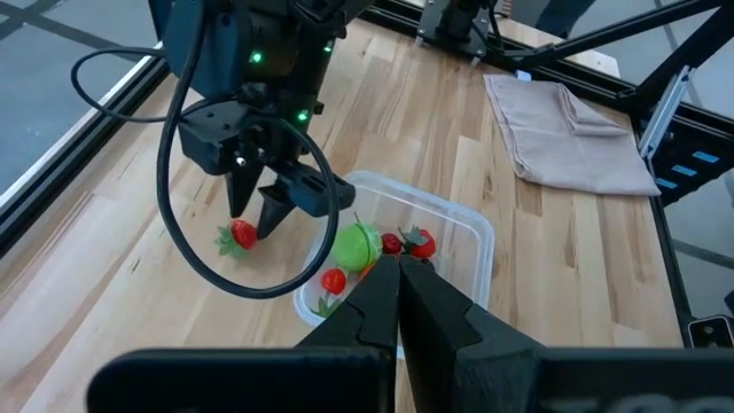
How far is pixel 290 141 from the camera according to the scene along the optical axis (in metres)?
0.293

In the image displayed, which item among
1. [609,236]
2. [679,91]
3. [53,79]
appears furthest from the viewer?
[53,79]

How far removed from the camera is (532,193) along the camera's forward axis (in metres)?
0.524

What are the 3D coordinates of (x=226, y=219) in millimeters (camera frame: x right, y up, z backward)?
(-155, -10, -400)

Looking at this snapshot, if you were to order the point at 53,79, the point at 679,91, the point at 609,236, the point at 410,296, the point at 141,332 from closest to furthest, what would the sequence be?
the point at 410,296
the point at 141,332
the point at 609,236
the point at 679,91
the point at 53,79

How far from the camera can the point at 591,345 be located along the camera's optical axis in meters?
0.417

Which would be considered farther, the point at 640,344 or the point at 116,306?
the point at 640,344

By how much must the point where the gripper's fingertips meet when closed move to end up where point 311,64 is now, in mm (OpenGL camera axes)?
(-53, 125, -159)

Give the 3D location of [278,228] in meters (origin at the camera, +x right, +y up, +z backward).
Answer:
(-0.101, -0.020, -0.408)

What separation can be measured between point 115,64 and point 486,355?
199.1cm

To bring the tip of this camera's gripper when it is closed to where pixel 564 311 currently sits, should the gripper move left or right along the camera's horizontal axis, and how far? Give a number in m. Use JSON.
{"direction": "right", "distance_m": 0.218}

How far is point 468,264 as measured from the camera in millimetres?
437

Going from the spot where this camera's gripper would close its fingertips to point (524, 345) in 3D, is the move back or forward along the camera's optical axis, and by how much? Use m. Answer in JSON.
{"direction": "back", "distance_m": 0.051}

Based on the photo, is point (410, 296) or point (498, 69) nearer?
point (410, 296)

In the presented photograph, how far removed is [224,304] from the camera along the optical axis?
354 mm

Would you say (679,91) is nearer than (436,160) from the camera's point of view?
No

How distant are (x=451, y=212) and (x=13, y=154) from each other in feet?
5.172

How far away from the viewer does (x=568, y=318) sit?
16.89 inches

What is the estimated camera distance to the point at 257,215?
408 mm

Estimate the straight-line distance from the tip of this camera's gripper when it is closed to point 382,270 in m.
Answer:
0.019

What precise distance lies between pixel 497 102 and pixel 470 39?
132 millimetres

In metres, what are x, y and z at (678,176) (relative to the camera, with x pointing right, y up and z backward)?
(0.646, 0.072, -0.769)

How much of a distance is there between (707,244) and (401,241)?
1.984m

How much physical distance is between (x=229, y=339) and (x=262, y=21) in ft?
0.876

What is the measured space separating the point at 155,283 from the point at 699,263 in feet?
6.882

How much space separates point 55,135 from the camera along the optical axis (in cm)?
134.1

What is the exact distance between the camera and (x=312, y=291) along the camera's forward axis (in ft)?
1.246
